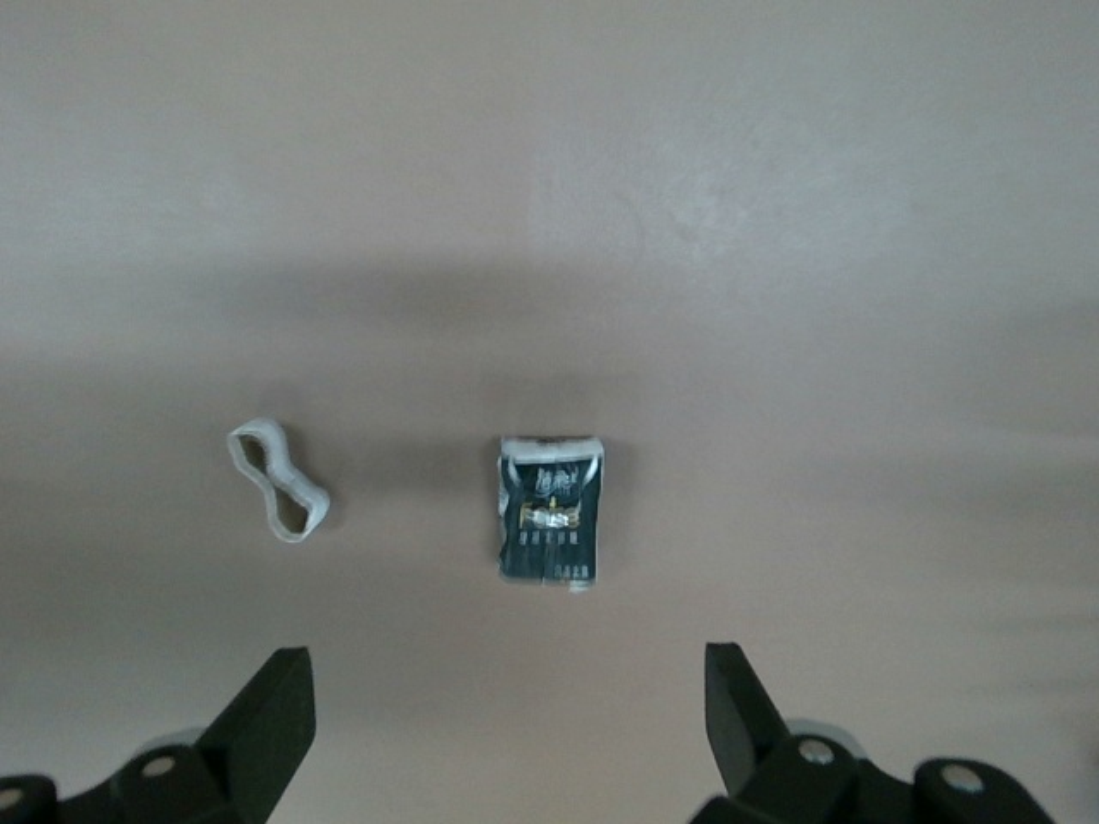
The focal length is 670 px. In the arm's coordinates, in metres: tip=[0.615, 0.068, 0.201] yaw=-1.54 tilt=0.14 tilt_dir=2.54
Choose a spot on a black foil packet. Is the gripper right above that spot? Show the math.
Black foil packet: pixel (552, 476)
Spot straight below the gripper: (560, 443)
Error right in the picture ≈ -0.004 m
Error up in the picture ≈ -0.016 m
Picture right, in the arm's axes = (cos(yaw), sin(yaw)) = (cos(-1.54), sin(-1.54)) = (0.031, -1.000)
Picture up, in the arm's axes = (-sin(yaw), cos(yaw)) = (1.000, 0.031)
Move = error right * picture right + error up * picture up = -0.004 * (0.031, -1.000) + (-0.016) * (1.000, 0.031) = (-0.016, 0.004) m
Goal = tip + move = (0.615, 0.068) + (-0.016, 0.004) = (0.599, 0.072) m
Length of the move = sqrt((-0.016)^2 + 0.004^2) = 0.016 m
Lined up (within 0.02 m)? 0.016 < 0.02, so yes
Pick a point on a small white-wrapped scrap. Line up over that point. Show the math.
Small white-wrapped scrap: pixel (296, 502)
Spot straight below the gripper: (560, 443)
Error right in the picture ≈ -0.151 m
Error up in the picture ≈ -0.038 m
Picture right, in the arm's axes = (cos(yaw), sin(yaw)) = (cos(-1.54), sin(-1.54)) = (0.031, -1.000)
Picture up, in the arm's axes = (-sin(yaw), cos(yaw)) = (1.000, 0.031)
Move = error right * picture right + error up * picture up = -0.151 * (0.031, -1.000) + (-0.038) * (1.000, 0.031) = (-0.043, 0.150) m
Goal = tip + move = (0.615, 0.068) + (-0.043, 0.150) = (0.572, 0.218) m
Length of the move = sqrt((-0.043)^2 + 0.150^2) = 0.156 m
Already lined up (within 0.02 m)? 0.156 >= 0.02, so no
